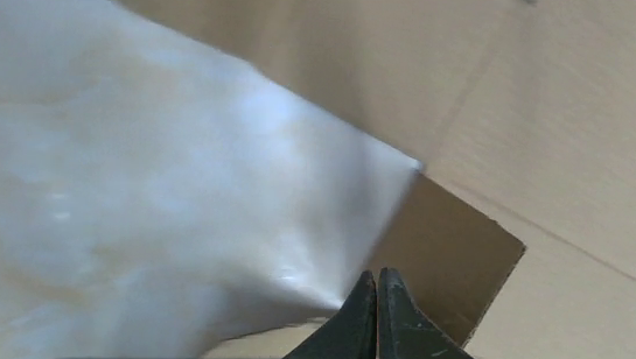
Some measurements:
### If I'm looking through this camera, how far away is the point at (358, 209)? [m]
0.17m

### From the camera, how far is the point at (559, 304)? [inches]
8in

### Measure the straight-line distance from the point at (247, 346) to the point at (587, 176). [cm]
14cm

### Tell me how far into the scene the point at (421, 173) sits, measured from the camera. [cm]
17cm

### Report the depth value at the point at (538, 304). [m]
0.20m

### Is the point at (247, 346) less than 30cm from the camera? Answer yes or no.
Yes

